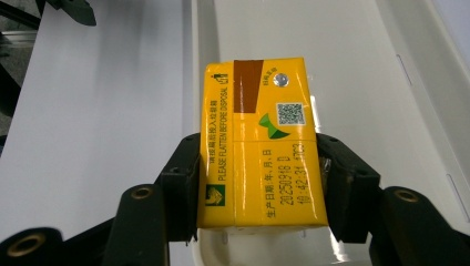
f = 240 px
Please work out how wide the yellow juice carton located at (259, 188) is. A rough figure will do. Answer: approximately 4 cm
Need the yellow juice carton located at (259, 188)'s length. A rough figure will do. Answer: approximately 6 cm
